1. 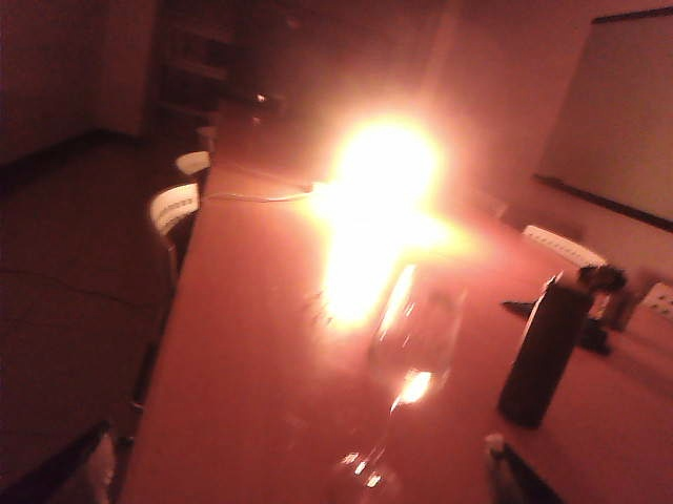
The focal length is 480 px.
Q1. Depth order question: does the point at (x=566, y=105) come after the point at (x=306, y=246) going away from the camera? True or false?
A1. true

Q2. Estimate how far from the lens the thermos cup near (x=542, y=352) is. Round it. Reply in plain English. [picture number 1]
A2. It's 25 in away.

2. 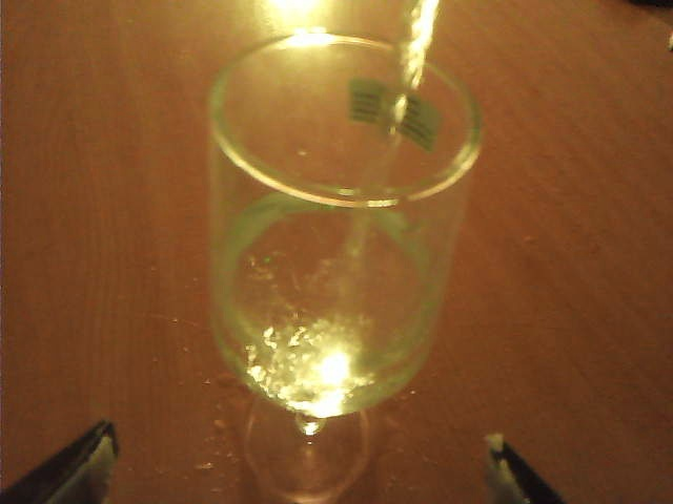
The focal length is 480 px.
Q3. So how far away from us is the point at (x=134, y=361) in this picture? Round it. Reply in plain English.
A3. Roughly 11 in.

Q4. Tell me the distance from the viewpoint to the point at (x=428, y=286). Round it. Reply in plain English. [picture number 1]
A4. About 43 in from the camera.

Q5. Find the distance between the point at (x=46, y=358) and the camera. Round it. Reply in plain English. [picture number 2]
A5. I'd estimate 10 in.

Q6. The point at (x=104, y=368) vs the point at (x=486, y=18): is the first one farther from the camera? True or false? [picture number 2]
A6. false

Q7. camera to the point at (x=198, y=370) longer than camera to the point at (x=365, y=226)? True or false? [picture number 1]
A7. false

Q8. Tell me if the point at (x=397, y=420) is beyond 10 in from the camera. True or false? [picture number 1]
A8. true

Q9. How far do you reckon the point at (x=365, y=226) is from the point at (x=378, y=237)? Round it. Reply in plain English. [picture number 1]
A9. I'd say 4 in.

